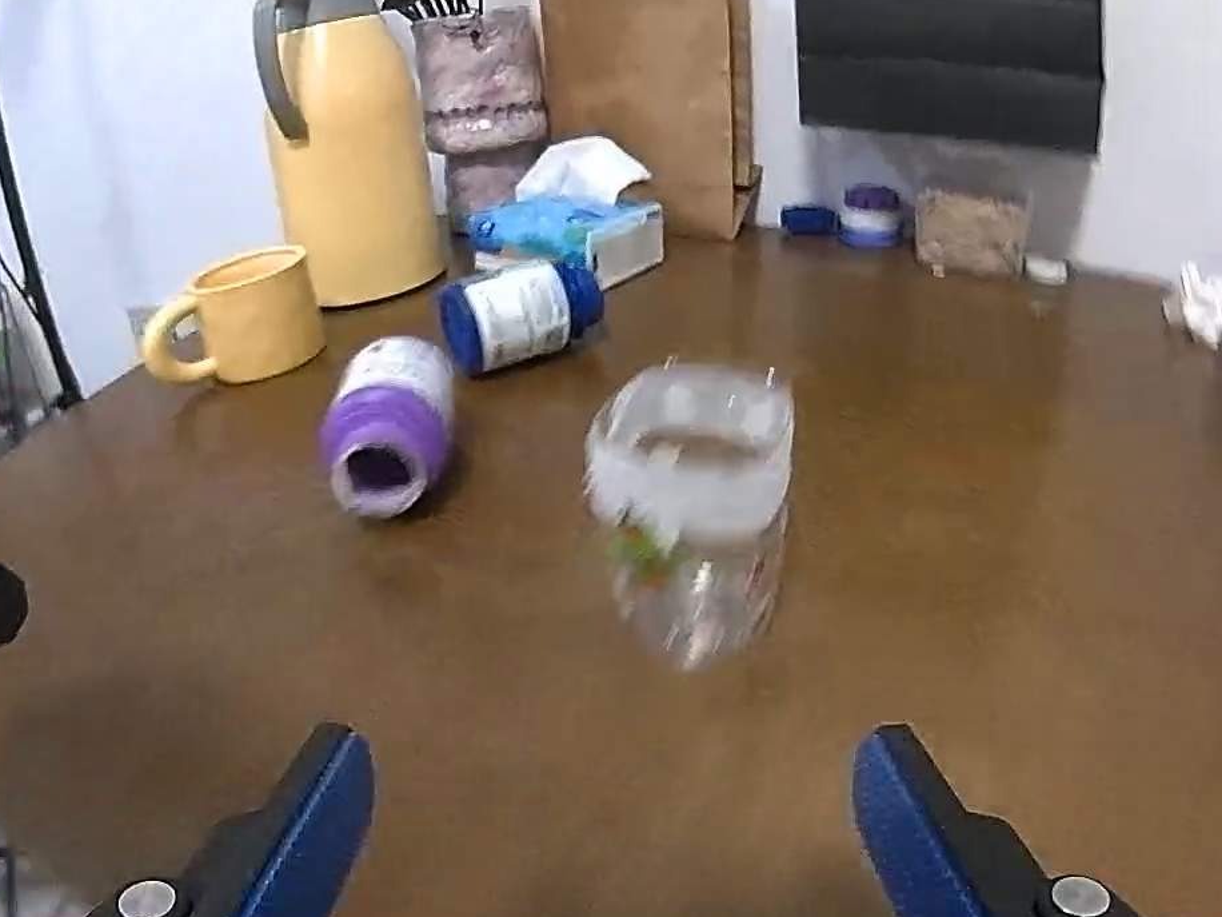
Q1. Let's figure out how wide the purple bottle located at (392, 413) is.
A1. 63 mm

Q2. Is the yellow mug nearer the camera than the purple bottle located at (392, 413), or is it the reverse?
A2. the purple bottle

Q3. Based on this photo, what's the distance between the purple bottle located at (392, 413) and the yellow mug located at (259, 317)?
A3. 242 mm

